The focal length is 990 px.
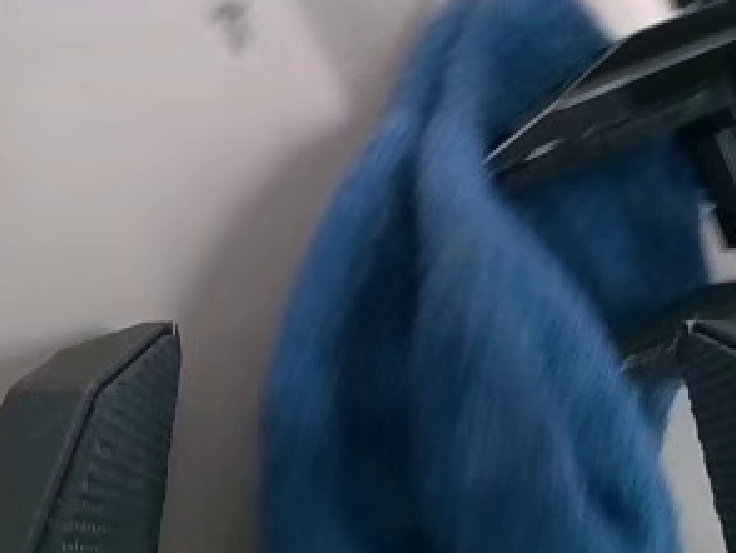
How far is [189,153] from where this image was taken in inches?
4.51

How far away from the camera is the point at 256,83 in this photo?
0.428 feet

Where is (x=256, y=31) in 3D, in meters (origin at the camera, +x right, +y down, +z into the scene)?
(-0.015, -0.034, 0.136)

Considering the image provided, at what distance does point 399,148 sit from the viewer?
136mm

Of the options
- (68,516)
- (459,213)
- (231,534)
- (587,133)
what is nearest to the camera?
(68,516)

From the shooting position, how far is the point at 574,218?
17.8cm

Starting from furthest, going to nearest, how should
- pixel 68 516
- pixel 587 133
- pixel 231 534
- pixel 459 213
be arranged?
pixel 587 133 → pixel 459 213 → pixel 231 534 → pixel 68 516

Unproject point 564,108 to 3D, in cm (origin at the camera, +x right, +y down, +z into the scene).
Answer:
(3.3, -2.8, 16.5)

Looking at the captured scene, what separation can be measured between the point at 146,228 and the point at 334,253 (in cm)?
2.3

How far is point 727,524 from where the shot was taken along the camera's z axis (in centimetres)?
9.5

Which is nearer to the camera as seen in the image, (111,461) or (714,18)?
(111,461)

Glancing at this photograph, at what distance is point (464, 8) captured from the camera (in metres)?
0.179

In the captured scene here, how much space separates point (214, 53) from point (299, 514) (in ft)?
0.197

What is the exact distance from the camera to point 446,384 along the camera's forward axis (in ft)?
0.362

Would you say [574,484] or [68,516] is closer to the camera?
[68,516]

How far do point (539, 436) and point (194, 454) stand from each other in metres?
0.036

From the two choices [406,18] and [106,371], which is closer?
[106,371]

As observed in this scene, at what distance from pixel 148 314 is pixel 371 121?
0.061 metres

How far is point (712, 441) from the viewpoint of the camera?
0.326 ft

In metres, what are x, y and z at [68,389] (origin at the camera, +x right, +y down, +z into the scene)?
(-0.025, 0.009, 0.081)

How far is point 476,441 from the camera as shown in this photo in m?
0.107

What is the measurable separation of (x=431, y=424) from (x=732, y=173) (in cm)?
11.3

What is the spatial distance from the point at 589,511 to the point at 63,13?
0.078m
